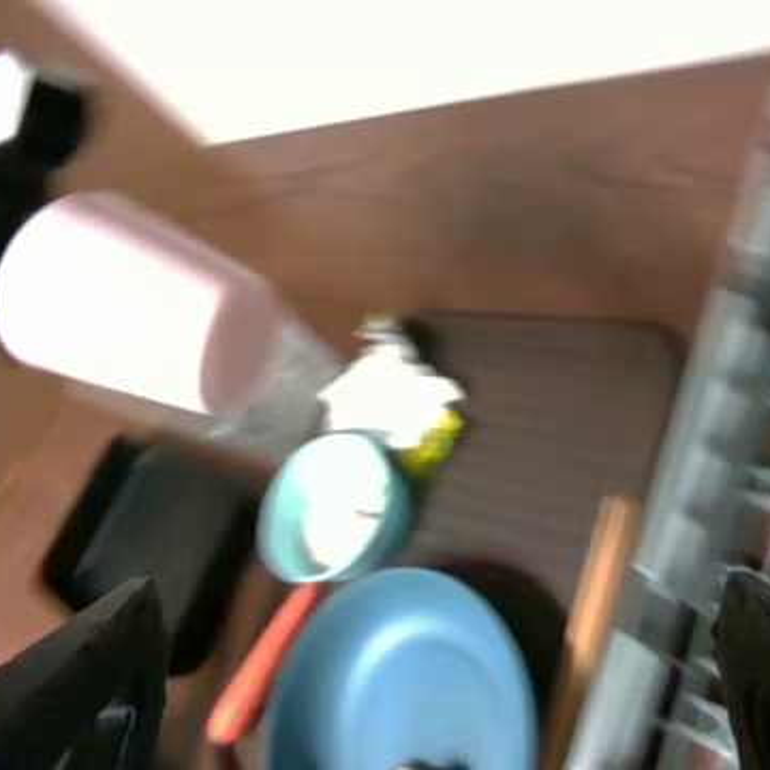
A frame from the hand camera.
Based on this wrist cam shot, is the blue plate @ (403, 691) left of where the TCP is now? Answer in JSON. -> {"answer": true}
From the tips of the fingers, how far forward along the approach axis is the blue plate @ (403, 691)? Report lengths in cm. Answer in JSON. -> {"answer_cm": 27.8}
